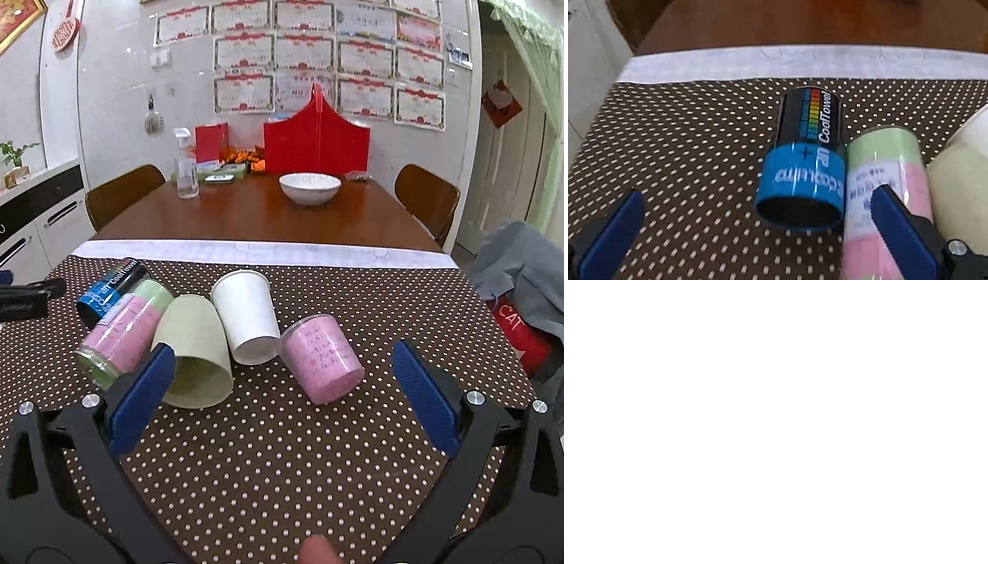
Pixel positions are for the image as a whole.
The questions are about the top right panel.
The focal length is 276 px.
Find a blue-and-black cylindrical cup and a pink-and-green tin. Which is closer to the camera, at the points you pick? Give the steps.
Blue-and-black cylindrical cup: at (805, 166), depth ~ 18.2 cm
Pink-and-green tin: at (864, 252), depth ~ 14.0 cm
Comparison: 14.0 < 18.2
Closer to the camera: pink-and-green tin
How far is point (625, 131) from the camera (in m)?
0.307
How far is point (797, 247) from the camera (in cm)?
20.0
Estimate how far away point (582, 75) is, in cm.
114.2
